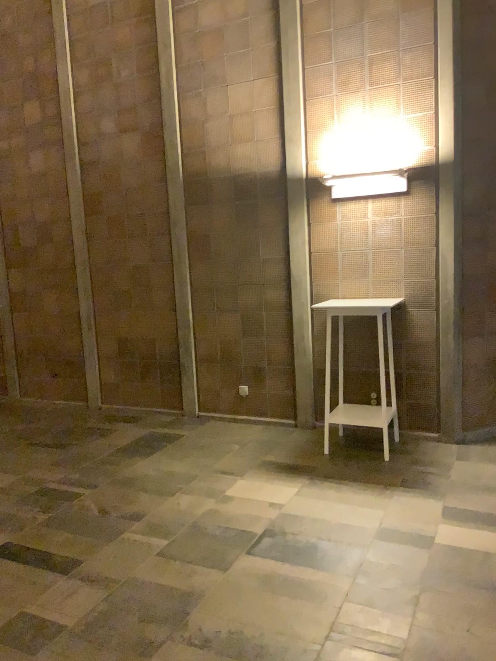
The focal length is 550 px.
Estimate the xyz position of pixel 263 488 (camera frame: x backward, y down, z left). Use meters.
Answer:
(-3.71, 1.12, -0.11)

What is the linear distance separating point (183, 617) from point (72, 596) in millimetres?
573

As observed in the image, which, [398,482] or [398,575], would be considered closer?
[398,575]

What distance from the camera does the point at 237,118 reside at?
4.90 m

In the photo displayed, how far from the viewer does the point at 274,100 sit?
186 inches

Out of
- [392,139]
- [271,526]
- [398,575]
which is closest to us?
[398,575]

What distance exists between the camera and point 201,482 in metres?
3.85

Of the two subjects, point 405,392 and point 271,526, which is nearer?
point 271,526

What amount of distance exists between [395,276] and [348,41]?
192 centimetres

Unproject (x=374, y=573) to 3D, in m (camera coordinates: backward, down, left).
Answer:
(-2.67, 1.22, -0.62)

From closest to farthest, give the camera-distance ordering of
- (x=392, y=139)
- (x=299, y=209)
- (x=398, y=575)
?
1. (x=398, y=575)
2. (x=392, y=139)
3. (x=299, y=209)

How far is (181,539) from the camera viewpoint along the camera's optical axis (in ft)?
10.1

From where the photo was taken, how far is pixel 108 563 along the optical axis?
287 cm

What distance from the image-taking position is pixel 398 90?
4.28 metres

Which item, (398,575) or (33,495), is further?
(33,495)

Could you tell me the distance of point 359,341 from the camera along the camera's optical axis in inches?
180

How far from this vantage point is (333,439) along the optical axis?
15.2 ft

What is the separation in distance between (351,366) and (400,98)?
7.14ft

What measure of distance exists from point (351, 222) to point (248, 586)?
300cm

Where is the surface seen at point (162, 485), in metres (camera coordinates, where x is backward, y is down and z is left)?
(-3.82, 1.13, 0.59)

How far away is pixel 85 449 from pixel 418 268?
313 cm

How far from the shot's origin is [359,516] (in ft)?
10.7

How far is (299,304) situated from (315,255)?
1.48 ft
